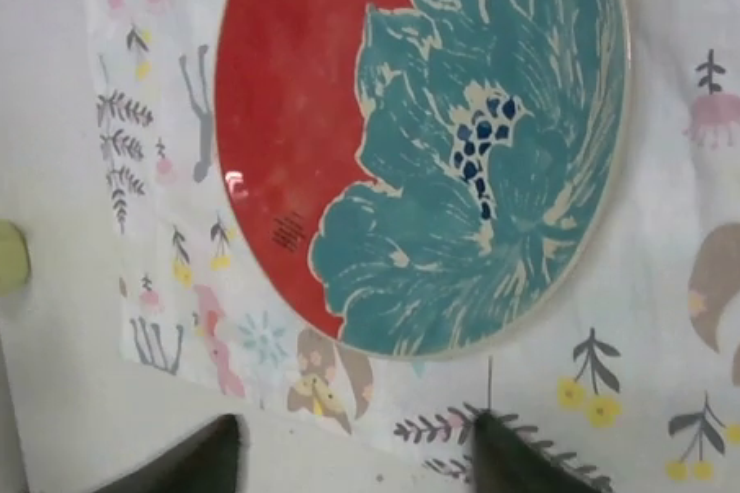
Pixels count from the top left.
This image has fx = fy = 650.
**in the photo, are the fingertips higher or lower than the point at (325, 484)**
Higher

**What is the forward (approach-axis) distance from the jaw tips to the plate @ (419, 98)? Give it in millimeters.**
170 millimeters

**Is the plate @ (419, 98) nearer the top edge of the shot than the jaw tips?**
Yes

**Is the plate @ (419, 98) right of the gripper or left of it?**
Right

